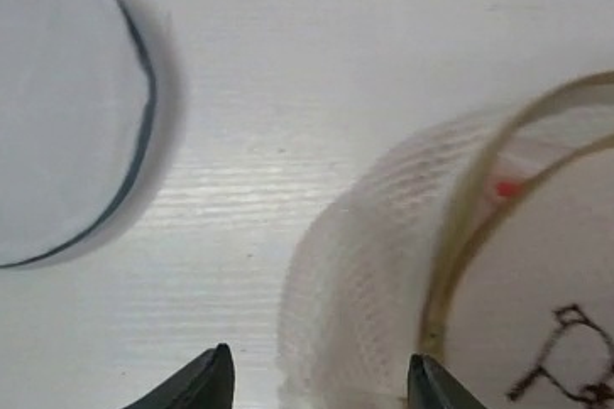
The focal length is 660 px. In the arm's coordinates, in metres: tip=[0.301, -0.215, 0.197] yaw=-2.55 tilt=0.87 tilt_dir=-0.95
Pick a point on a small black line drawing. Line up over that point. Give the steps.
Small black line drawing: at (609, 389)
Spot straight below the gripper: (337, 337)
Gap right in the picture ≈ 0.086 m
Gap up in the picture ≈ -0.013 m
Picture right, in the arm's axes = (cos(yaw), sin(yaw)) = (cos(-2.55), sin(-2.55)) = (-0.830, -0.558)
Picture up, in the arm's axes = (-sin(yaw), cos(yaw)) = (0.558, -0.830)
Move = gap right · picture right + gap up · picture up = 0.086 · (-0.830, -0.558) + (-0.013) · (0.558, -0.830) = (-0.079, -0.037) m
New position = tip + move = (0.301, -0.215) + (-0.079, -0.037) = (0.222, -0.252) m
Length of the move = √((-0.079)² + (-0.037)²) = 0.087 m
Lined up before the move (within 0.02 m)? 0.087 ≥ 0.02, so no
